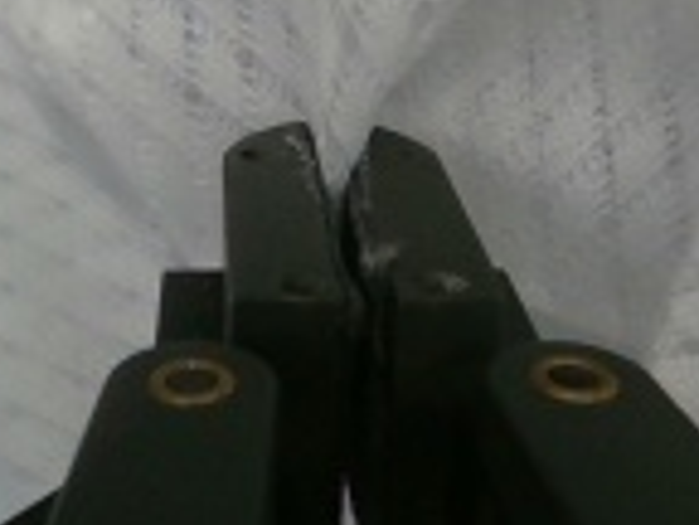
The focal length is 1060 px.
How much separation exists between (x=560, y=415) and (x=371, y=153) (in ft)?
0.124

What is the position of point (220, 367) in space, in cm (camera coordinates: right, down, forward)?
(-0.9, 0.7, 7.1)

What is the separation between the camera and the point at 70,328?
4.29 inches

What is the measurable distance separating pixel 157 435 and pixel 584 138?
6.3cm

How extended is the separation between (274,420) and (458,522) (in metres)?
0.021

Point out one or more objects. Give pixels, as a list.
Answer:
- mesh (696,12)

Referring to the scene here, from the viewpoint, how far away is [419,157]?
9.8cm

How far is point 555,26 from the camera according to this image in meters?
0.112

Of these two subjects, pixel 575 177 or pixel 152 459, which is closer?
pixel 152 459

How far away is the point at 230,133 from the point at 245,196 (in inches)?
0.90

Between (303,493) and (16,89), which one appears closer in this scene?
(303,493)

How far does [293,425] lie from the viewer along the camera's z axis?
79 millimetres

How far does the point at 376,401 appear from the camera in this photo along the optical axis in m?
0.080

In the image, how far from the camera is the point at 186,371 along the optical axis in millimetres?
71

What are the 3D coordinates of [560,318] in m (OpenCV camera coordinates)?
(0.022, 0.006, 0.114)

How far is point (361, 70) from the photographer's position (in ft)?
0.352

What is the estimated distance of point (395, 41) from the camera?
0.351ft
